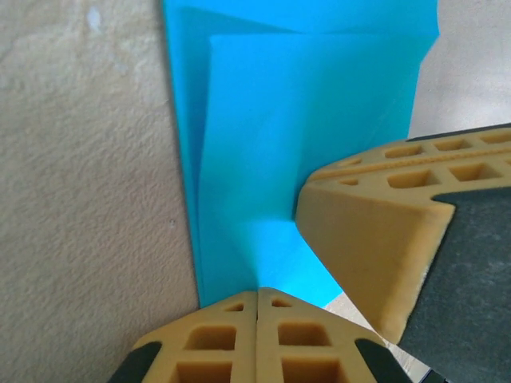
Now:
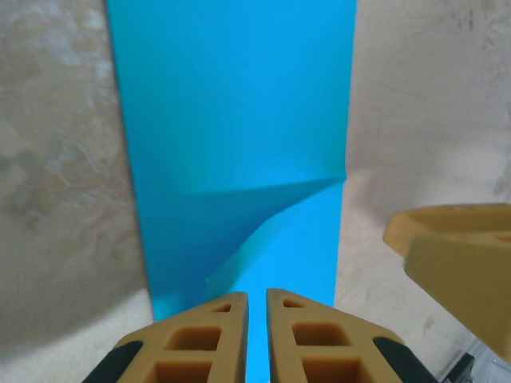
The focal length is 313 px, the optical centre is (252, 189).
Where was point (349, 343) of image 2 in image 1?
on the gripper
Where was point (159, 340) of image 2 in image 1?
on the gripper
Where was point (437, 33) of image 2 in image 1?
out of view
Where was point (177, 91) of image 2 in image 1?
out of view
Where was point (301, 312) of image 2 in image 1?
on the gripper
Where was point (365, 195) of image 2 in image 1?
[438, 86]
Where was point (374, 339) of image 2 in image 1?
on the gripper
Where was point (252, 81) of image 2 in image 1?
out of view
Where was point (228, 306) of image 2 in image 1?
on the gripper
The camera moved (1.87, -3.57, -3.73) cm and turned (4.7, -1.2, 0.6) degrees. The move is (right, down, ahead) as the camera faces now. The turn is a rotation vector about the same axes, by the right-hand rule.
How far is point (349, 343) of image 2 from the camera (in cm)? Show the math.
Same point in image 1: it moves with the camera, so can't triangulate
Depth ≈ 6.3 cm
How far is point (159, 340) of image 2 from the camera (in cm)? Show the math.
Same point in image 1: it moves with the camera, so can't triangulate
Depth ≈ 6.5 cm
